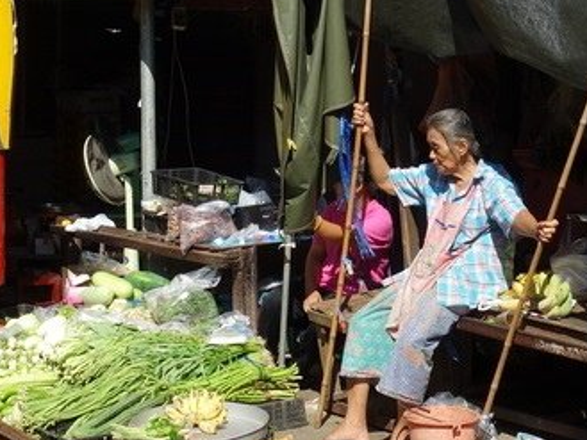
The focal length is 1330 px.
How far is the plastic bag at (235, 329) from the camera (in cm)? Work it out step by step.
Edge pixels: (208, 335), (256, 335)
Real size ~ 26.0 cm
Size in the image = 256 - 208 = 48 px
Distance = focal length * real size / size in the image = 1330 * 26.0 / 48 = 720.4 cm
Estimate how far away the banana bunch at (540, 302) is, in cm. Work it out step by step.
Edge pixels: (499, 296), (577, 304)
Real size ~ 34.2 cm
Size in the image = sqrt((577 - 499)**2 + (304 - 296)**2) = 78 px
Distance = focal length * real size / size in the image = 1330 * 34.2 / 78 = 583.2 cm
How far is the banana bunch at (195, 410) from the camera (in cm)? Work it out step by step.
Edge pixels: (163, 412), (228, 412)
Real size ~ 28.8 cm
Size in the image = 228 - 163 = 65 px
Distance = focal length * real size / size in the image = 1330 * 28.8 / 65 = 589.3 cm
